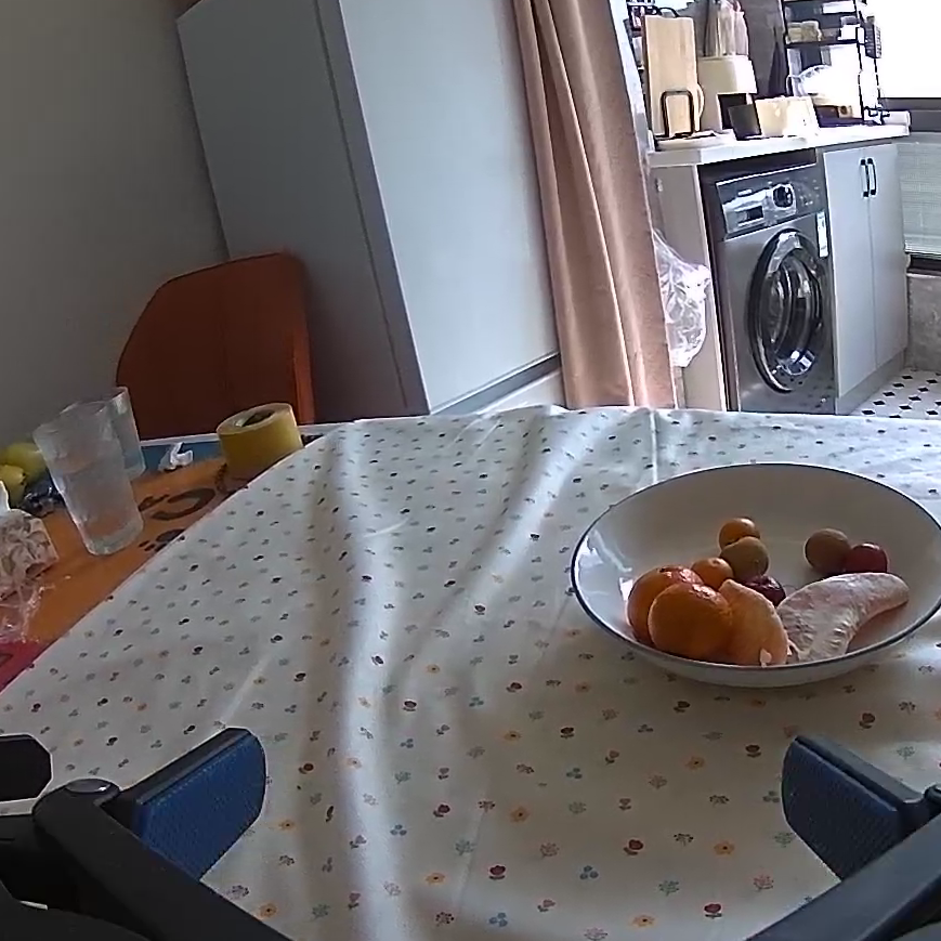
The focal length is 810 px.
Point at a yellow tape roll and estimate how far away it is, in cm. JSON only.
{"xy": [258, 435], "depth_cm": 75.4}
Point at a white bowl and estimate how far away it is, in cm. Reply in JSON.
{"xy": [667, 524], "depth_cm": 49.1}
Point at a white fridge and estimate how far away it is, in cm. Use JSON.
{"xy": [354, 64], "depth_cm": 103.7}
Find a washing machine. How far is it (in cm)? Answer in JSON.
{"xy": [769, 240], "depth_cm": 187.2}
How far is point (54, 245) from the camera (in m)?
1.25
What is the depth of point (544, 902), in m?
0.29
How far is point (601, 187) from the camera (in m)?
1.38
